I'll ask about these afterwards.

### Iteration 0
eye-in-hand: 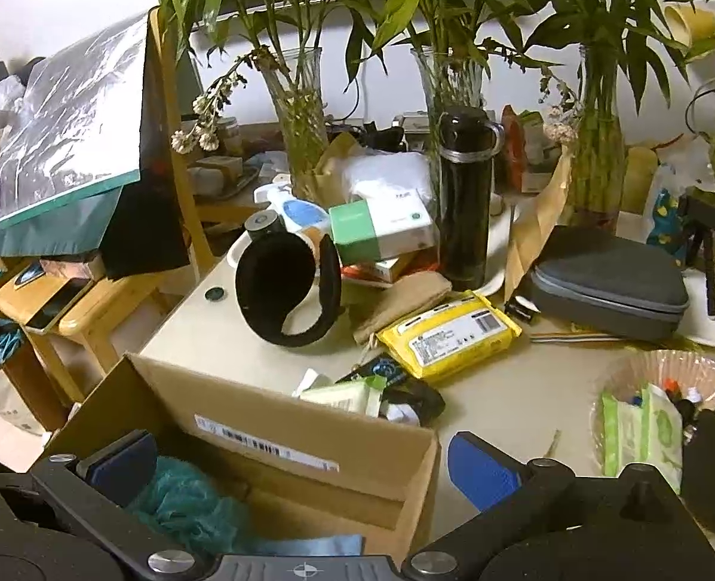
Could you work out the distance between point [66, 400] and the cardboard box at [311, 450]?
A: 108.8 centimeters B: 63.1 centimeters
A: 108.8 centimeters
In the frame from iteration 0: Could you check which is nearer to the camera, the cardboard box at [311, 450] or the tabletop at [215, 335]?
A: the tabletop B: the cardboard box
B: the cardboard box

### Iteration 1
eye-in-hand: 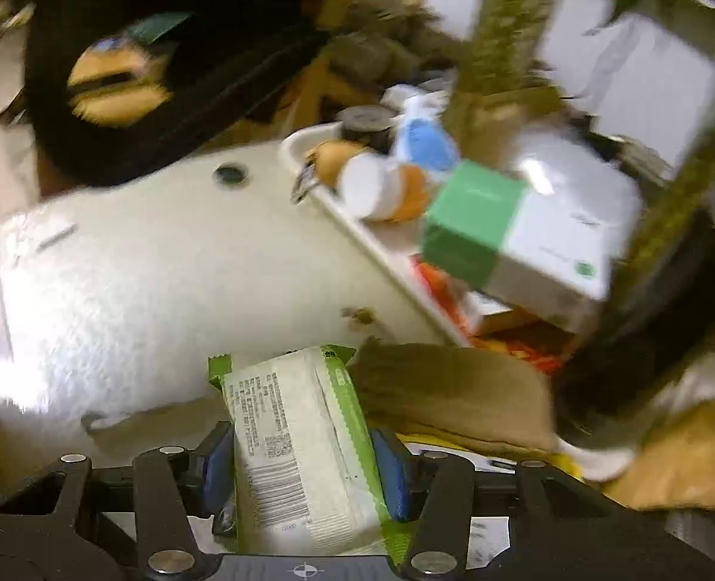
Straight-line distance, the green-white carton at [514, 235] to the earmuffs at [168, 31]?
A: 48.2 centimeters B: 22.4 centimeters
A: 48.2 centimeters
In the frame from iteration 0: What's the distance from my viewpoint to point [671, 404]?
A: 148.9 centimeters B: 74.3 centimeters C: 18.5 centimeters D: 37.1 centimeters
D: 37.1 centimeters
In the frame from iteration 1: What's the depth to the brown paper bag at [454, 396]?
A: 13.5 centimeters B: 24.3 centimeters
B: 24.3 centimeters
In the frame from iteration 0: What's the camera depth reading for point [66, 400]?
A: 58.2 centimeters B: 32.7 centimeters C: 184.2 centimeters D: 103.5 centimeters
D: 103.5 centimeters
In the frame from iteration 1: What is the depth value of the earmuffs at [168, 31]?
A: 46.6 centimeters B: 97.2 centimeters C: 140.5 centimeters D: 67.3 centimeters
A: 46.6 centimeters
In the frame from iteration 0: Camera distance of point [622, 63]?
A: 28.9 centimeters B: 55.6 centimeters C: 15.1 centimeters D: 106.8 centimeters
B: 55.6 centimeters
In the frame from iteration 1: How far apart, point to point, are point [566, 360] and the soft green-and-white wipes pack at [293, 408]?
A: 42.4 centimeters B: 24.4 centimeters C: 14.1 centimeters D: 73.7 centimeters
B: 24.4 centimeters
